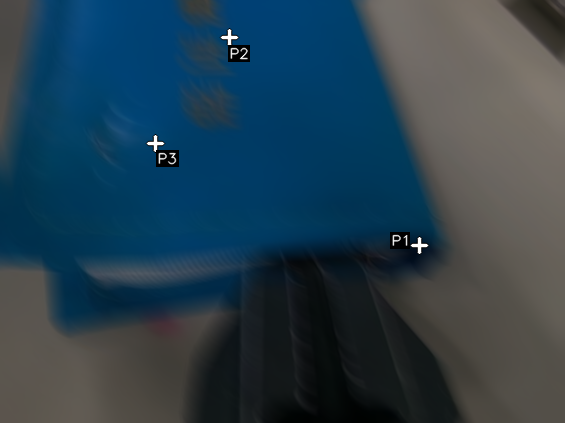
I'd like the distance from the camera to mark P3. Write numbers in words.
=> One hundred two millimetres
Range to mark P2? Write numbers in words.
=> One hundred twenty-five millimetres
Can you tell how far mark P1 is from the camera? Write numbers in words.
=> One hundred eight millimetres
